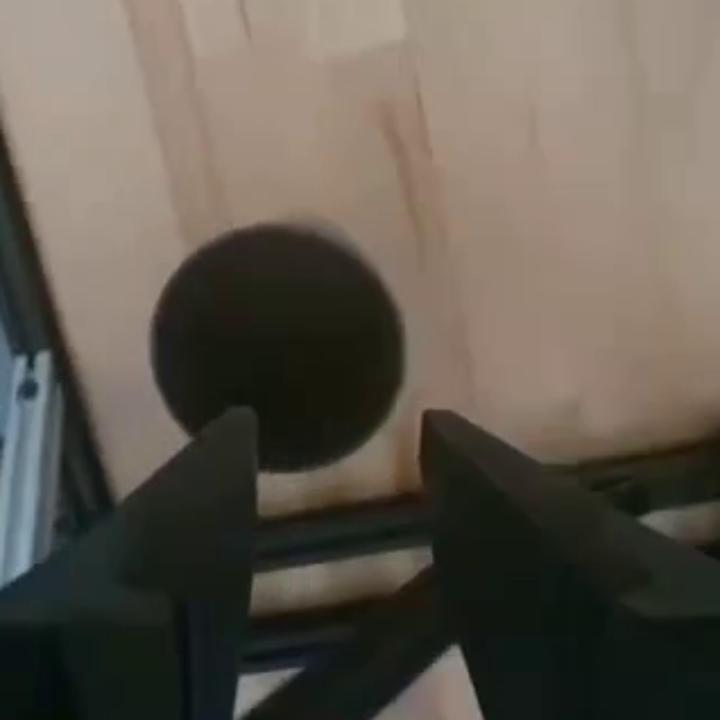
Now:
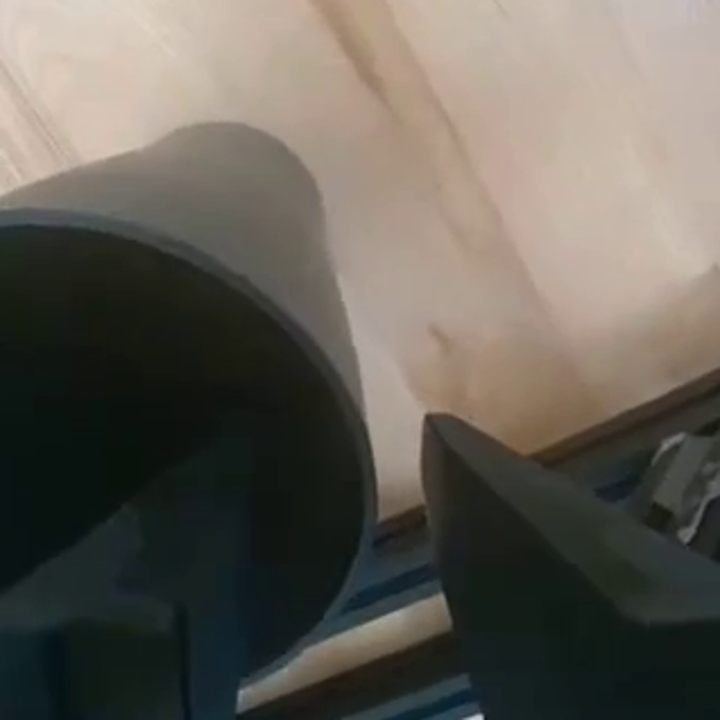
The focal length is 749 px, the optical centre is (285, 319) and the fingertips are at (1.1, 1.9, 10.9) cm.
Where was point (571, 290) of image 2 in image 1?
[493, 389]
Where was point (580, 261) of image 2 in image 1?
[503, 373]
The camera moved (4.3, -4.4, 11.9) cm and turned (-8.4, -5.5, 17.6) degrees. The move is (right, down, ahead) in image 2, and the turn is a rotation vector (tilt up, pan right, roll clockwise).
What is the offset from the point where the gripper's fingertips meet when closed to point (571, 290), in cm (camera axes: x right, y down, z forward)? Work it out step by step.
Match in image 1: (493, 389)
Lens distortion: small
Without the rotation = (493, 389) rotated by (8.4, 5.5, -17.6) degrees = (568, 201)
Shift in y = 201 - 290 = -89 px
Pixels from centre = 201 - 319 = -118 px
Depth = (focal length * move down - pixels from centre * move ahead) / shift = (749 * (-4.4) - (-118) * 11.9) / (-89) = (-3295.6 - (-1404.2)) / (-89) = -1891.4 / (-89) = 21.3 cm
Right of the camera = (x - centre x) * depth / focal length = (571 - 285) * 21.3 / 749 = 8.1 cm
Down from the camera = (y - centre y) * depth / focal length = (290 - 319) * 21.3 / 749 = -0.8 cm
From the fingertips = (right, down, depth) - fingertips = (8.1, -0.8, 21.3) - (1.1, 1.9, 10.9) = (7.0, -2.7, 10.4) cm
Between the fingers? no
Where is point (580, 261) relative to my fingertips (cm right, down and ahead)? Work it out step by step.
Match in image 1: (503, 373)
Lens distortion: small
Without the rotation = (503, 373) rotated by (8.4, 5.5, -17.6) degrees = (574, 182)
Shift in y = 182 - 261 = -79 px
Pixels from centre = 182 - 319 = -137 px
Depth = (focal length * move down - pixels from centre * move ahead) / shift = (749 * (-4.4) - (-137) * 11.9) / (-79) = (-3295.6 - (-1630.3)) / (-79) = -1665.3 / (-79) = 21.1 cm
Right of the camera = (x - centre x) * depth / focal length = (580 - 285) * 21.1 / 749 = 8.3 cm
Down from the camera = (y - centre y) * depth / focal length = (261 - 319) * 21.1 / 749 = -1.6 cm
From the fingertips = (right, down, depth) - fingertips = (8.3, -1.6, 21.1) - (1.1, 1.9, 10.9) = (7.2, -3.5, 10.2) cm
Between the fingers? no
